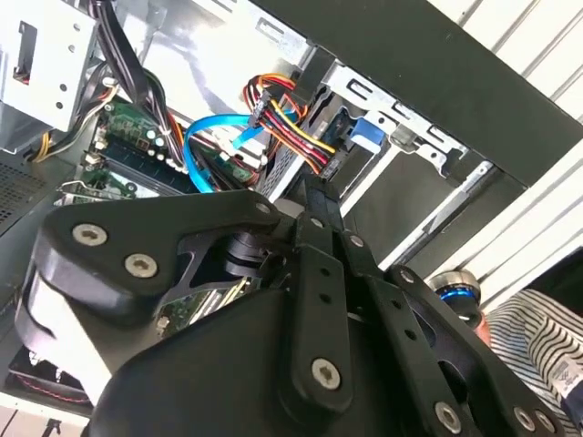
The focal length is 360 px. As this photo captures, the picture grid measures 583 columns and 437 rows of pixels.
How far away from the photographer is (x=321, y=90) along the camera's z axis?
0.814 ft

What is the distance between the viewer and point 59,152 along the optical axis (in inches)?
14.28

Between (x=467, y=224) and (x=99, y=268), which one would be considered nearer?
(x=99, y=268)

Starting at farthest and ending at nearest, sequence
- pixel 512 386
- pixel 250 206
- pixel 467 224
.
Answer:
pixel 467 224, pixel 250 206, pixel 512 386

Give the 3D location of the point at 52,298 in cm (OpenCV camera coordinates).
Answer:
(-4.4, 1.5, 6.7)

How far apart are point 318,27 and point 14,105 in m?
0.154

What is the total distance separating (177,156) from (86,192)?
0.435 feet

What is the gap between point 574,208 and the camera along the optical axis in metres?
0.397

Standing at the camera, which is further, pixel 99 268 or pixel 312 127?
pixel 312 127

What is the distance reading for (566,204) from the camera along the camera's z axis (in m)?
0.395

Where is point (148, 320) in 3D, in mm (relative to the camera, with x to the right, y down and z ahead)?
(-28, 20, 71)

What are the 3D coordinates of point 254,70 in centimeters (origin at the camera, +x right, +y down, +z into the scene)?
(-3.1, -13.0, 32.1)

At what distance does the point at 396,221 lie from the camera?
26.4 cm

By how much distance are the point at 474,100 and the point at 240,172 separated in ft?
0.657

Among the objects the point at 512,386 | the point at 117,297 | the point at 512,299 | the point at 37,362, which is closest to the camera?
the point at 117,297

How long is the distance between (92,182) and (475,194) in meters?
0.347

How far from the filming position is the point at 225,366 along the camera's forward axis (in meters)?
0.063

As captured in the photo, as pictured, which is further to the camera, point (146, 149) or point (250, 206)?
point (146, 149)

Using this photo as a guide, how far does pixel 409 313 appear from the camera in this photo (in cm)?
9.2

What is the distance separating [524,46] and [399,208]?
190 mm

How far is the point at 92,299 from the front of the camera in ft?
0.214

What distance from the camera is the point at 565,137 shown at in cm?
16.9

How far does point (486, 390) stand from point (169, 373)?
73 mm
